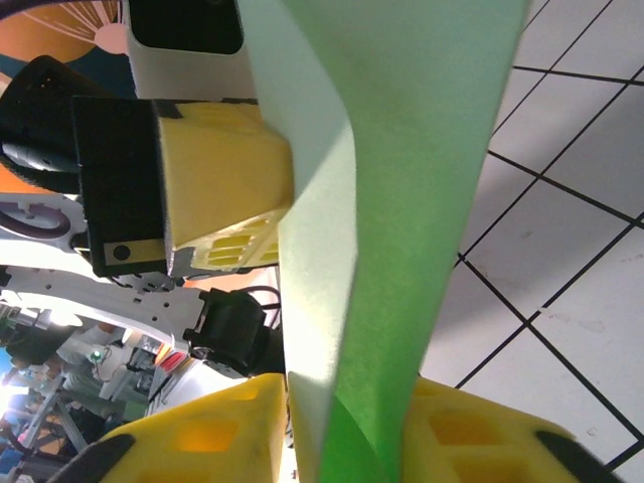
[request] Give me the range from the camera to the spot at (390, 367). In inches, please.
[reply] 2.7 in.
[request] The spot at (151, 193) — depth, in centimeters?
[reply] 15.0 cm.
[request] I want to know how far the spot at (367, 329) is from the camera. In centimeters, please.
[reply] 6.6 cm.
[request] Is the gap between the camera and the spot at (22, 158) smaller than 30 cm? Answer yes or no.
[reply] Yes.
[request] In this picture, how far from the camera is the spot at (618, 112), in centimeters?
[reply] 32.4 cm.
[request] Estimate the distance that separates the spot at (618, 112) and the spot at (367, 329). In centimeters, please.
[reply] 37.1 cm.
